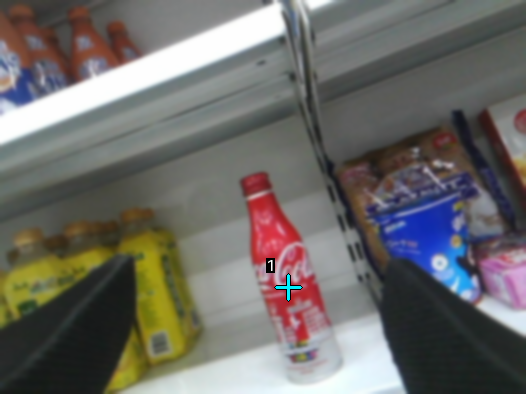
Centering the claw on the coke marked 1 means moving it 2.3 centimetres right and 14.5 centimetres down.
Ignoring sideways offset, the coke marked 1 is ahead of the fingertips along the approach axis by 20.4 centimetres.
